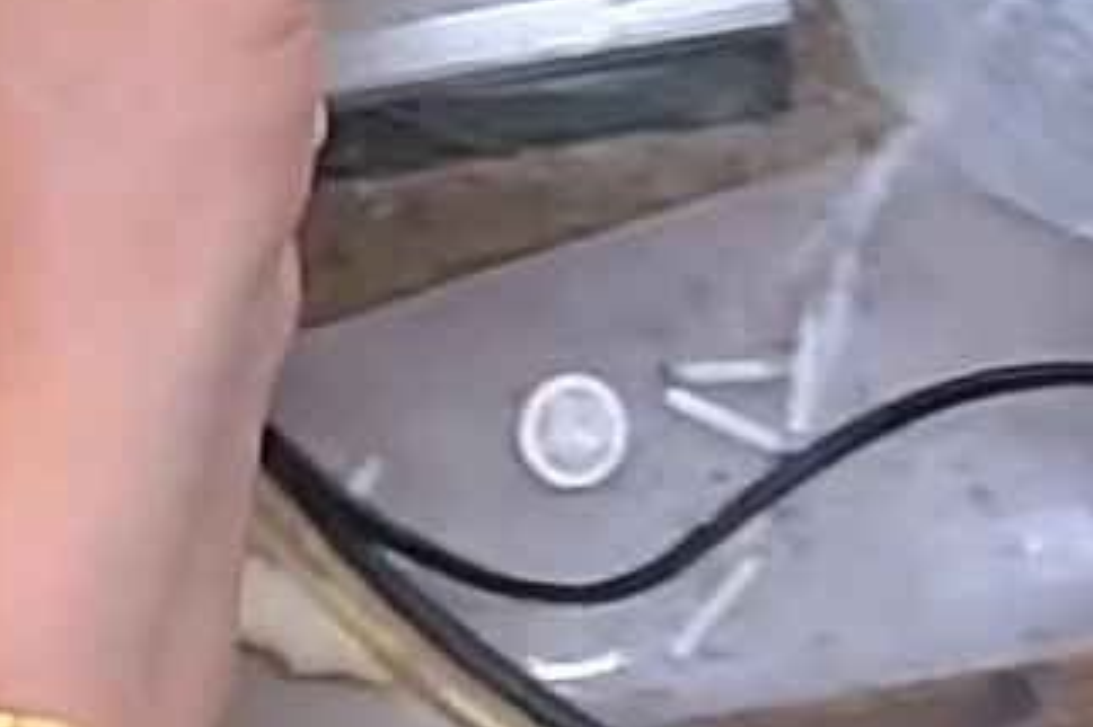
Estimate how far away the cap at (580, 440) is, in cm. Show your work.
Endpoints: (572, 372), (572, 494)
Real size: about 2.1 cm
Size in pixels = 494 - 372 = 122 px
Focal length: about 2450 px
Depth = focal length * real size / size in pixels = 2450 * 2.1 / 122 = 42.2 cm
